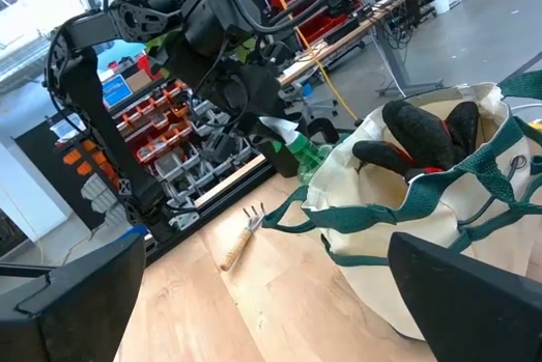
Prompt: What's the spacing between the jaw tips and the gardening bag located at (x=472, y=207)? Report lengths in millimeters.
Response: 173 mm

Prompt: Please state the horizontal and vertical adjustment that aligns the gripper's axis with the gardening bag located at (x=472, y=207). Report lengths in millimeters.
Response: right by 140 mm, then down by 29 mm

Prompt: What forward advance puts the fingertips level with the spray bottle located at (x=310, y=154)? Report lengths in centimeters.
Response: 39.4 cm

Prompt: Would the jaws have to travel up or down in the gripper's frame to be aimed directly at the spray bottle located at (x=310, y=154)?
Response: down

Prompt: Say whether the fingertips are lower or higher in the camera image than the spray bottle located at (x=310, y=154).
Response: lower

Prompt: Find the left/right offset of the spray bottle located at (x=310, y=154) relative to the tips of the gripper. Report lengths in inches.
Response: right by 4.1 in

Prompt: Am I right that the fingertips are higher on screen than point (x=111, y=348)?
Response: yes

